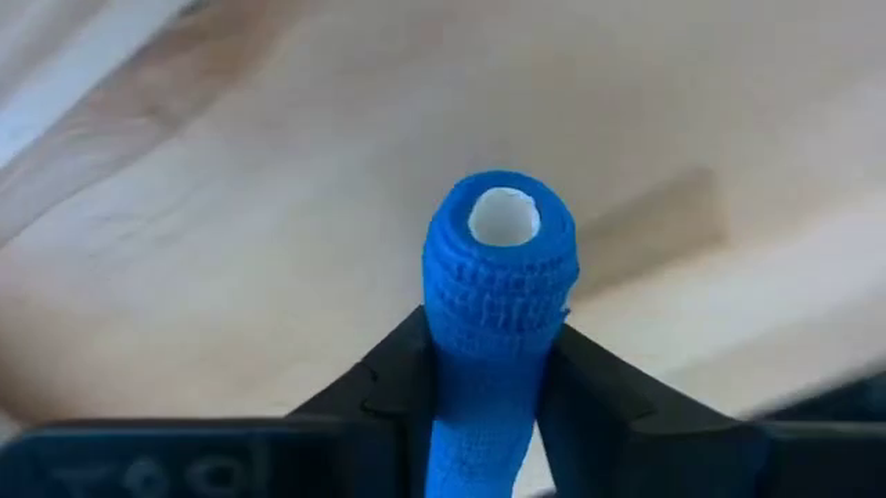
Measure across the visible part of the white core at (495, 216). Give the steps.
True size ≈ 1.3 cm
Endpoints: (469, 216), (539, 216)
Size in the image = 539 − 469 = 70 px
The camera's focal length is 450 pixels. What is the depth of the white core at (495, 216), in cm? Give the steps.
Depth = focal length × true size ÷ size in the image = 450 × 1.3 ÷ 70 = 8.4 cm
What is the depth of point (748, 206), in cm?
12.3
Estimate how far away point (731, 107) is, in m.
0.105
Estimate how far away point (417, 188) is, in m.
0.111
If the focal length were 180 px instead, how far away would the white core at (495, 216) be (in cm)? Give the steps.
Depth = focal length × true size ÷ size in the image = 180 × 1.3 ÷ 70 = 3.3 cm
